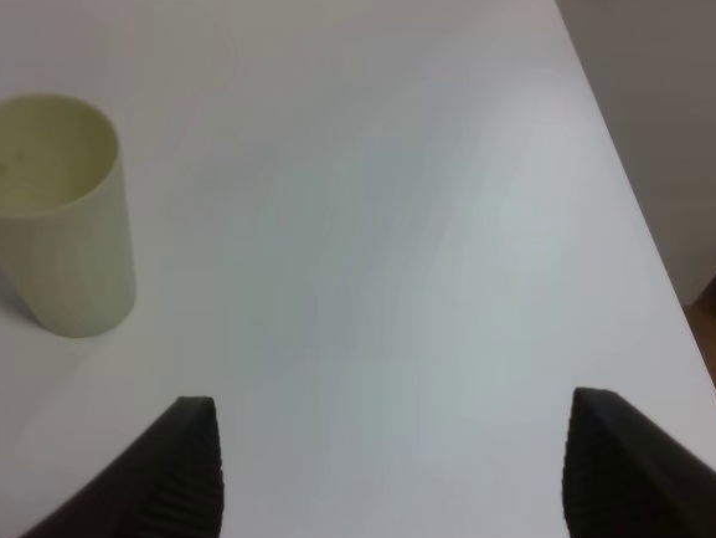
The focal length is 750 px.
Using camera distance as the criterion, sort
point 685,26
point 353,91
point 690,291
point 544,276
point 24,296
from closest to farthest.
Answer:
point 24,296 → point 544,276 → point 353,91 → point 685,26 → point 690,291

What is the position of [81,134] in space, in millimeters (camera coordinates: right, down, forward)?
(-128, -62, 352)

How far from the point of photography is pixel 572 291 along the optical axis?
1.438 feet

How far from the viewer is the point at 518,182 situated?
491 mm

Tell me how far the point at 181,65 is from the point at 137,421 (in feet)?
0.895

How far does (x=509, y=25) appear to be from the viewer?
0.600 m

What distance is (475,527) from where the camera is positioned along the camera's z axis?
0.346 m

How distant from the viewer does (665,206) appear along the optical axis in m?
1.146

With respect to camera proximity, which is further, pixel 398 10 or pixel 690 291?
pixel 690 291

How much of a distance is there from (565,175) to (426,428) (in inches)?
8.47

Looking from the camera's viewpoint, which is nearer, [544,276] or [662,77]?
[544,276]

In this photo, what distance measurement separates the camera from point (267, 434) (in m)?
0.364

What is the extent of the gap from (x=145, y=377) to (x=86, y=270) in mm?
67

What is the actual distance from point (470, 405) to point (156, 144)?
10.07 inches

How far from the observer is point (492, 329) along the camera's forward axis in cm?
41.5

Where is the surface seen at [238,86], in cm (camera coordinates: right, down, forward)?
(-8.2, -12.6, 52.1)

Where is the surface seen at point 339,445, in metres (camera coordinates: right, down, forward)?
(-0.009, 0.086, 0.364)

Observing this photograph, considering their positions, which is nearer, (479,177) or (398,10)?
(479,177)

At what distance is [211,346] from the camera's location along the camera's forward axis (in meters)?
0.392

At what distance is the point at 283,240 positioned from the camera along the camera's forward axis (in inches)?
17.35

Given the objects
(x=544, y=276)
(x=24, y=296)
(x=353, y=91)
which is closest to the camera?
(x=24, y=296)

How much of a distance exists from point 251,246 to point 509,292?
0.500ft

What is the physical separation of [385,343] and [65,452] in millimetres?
165
